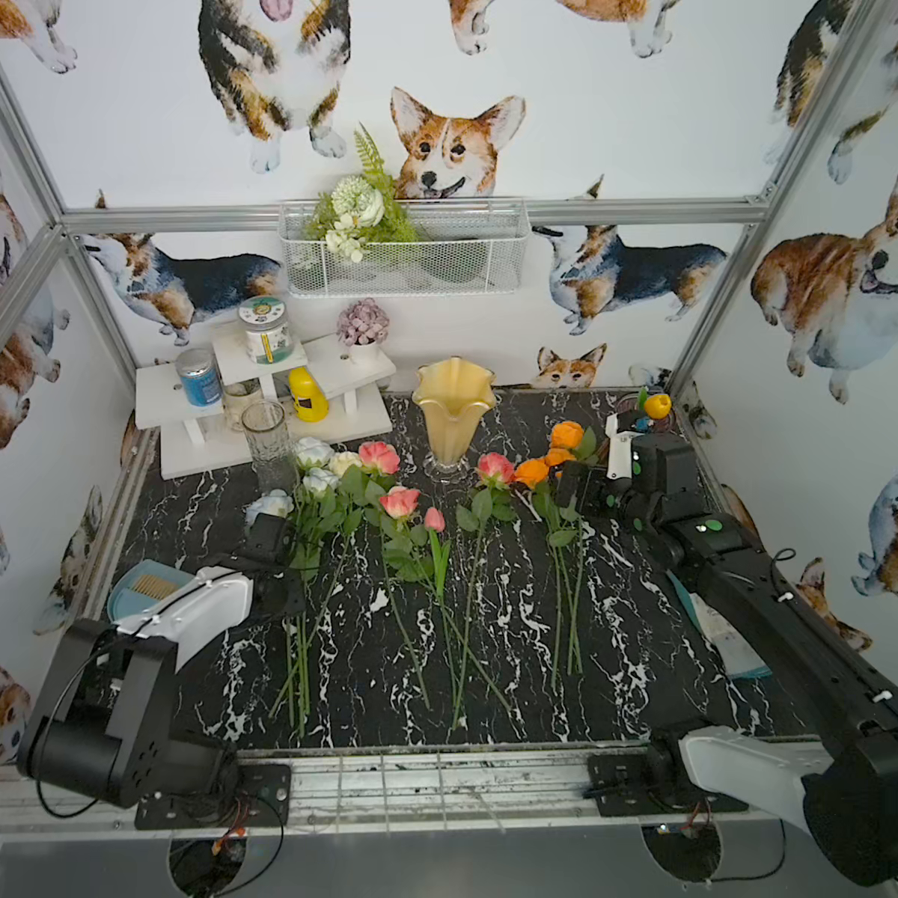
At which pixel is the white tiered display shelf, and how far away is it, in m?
(319, 391), 1.055 m
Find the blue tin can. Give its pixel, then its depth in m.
(200, 373), 0.947 m
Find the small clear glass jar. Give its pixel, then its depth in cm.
(239, 395), 111.5 cm
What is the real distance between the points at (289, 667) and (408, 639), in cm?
18.8
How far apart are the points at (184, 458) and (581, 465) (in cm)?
76.3
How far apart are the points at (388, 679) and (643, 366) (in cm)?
86.9
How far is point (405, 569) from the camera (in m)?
0.949
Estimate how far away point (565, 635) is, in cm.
89.1
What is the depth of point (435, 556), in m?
0.965
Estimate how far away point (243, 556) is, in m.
0.737
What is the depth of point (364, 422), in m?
1.189
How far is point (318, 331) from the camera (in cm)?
115.5
